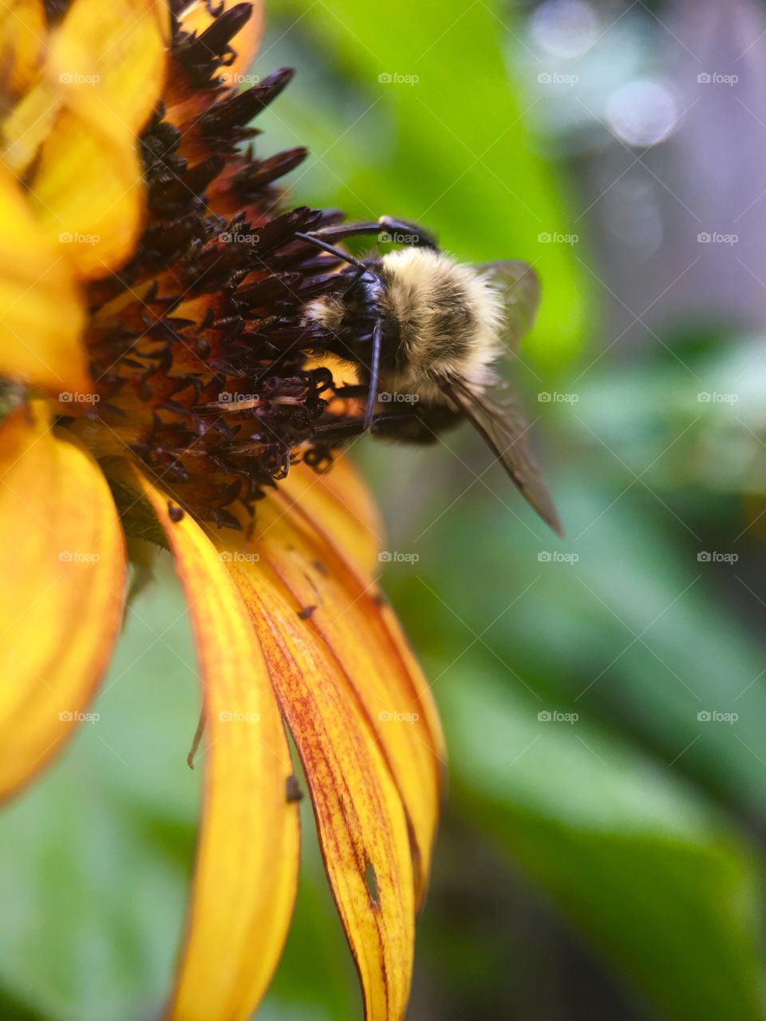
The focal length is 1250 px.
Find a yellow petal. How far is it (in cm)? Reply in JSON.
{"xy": [357, 637], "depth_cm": 6.1}
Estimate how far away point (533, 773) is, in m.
0.073
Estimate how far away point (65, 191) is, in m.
0.048
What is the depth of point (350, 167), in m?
0.080
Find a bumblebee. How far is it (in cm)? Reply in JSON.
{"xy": [428, 345], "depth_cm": 5.8}
